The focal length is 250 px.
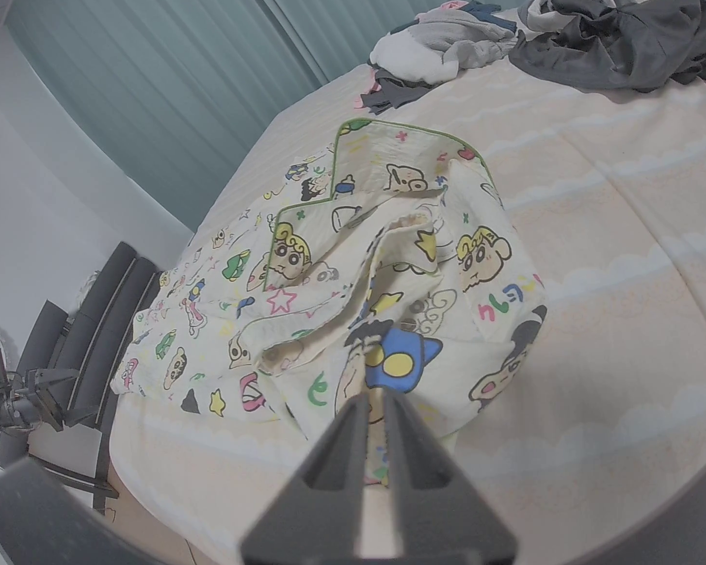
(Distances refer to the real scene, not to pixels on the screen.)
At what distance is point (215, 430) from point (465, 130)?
0.369 metres

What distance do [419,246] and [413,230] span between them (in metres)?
0.013

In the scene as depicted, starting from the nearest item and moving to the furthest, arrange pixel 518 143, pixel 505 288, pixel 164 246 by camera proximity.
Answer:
pixel 505 288 < pixel 518 143 < pixel 164 246

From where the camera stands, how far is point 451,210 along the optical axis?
0.553 feet

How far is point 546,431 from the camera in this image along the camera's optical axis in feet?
0.271

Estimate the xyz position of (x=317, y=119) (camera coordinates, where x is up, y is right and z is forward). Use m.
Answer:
(0.429, -0.100, 0.585)

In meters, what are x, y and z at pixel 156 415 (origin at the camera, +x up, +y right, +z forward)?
(-0.148, -0.216, 0.219)

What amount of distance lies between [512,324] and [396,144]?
0.147 meters

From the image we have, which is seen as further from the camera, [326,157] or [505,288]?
[326,157]

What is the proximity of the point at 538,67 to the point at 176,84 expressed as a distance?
181.3 cm

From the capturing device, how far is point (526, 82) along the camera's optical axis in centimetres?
22.3

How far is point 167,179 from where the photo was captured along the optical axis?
1570 mm

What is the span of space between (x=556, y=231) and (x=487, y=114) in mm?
191

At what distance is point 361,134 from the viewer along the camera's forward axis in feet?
0.559

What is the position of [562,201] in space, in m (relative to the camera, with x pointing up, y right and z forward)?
(0.053, 0.141, 0.131)

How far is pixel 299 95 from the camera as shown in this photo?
121.9 centimetres

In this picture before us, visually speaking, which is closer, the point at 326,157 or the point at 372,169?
the point at 372,169

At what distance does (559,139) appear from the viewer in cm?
15.5

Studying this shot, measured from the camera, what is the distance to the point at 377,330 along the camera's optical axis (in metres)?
0.113

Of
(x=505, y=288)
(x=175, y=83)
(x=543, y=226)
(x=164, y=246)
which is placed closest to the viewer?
(x=505, y=288)

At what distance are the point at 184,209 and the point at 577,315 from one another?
7.789ft

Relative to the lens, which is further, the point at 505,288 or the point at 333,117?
the point at 333,117

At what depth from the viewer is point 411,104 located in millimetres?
336
